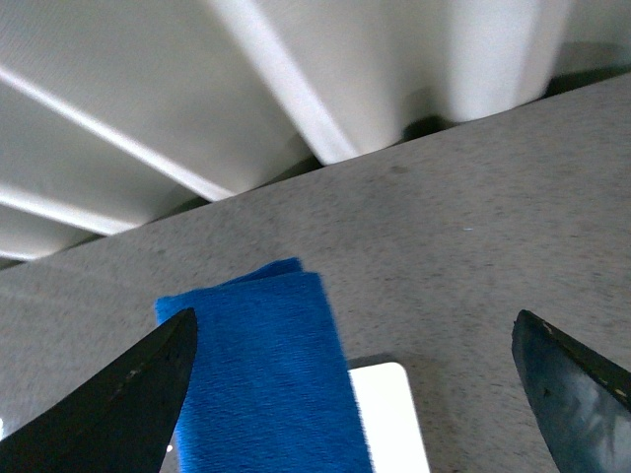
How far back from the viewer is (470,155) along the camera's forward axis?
1.160 feet

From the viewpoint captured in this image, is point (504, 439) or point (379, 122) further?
point (379, 122)

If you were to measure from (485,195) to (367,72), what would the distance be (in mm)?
147

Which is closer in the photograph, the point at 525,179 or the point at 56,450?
the point at 56,450

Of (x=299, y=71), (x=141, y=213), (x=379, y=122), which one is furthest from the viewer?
(x=141, y=213)

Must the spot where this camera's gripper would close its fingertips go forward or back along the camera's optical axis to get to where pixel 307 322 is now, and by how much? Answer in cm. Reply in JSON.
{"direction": "forward", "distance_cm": 12.3}

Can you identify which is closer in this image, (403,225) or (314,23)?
(314,23)

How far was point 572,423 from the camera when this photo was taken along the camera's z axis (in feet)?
0.26

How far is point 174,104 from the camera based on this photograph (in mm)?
297

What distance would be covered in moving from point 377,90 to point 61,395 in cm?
46.1

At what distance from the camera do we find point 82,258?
1.592 ft

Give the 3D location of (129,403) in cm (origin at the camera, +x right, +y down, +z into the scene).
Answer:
(-3.3, 2.9, 7.1)

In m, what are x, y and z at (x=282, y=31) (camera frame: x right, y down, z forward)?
(-0.018, -0.118, 0.217)

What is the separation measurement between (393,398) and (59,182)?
1.178 ft

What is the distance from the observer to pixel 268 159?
1.357ft

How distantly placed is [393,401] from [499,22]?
0.28 m

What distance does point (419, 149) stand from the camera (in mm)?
372

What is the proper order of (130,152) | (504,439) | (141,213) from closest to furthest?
(504,439) → (130,152) → (141,213)

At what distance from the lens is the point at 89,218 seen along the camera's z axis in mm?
424

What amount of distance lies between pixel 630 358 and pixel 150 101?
384mm

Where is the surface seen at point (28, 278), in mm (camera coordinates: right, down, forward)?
(-376, 47, 510)

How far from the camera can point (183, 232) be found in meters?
0.44

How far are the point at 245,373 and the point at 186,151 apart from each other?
20.8 cm

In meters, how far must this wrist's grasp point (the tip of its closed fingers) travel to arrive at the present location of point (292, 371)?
0.12

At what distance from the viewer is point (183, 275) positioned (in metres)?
0.42

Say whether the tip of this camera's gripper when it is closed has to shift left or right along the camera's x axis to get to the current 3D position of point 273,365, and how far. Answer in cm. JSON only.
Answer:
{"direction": "left", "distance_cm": 3.1}

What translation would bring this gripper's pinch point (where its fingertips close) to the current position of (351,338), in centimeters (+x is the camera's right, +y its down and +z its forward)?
(2.3, 6.2, 24.2)
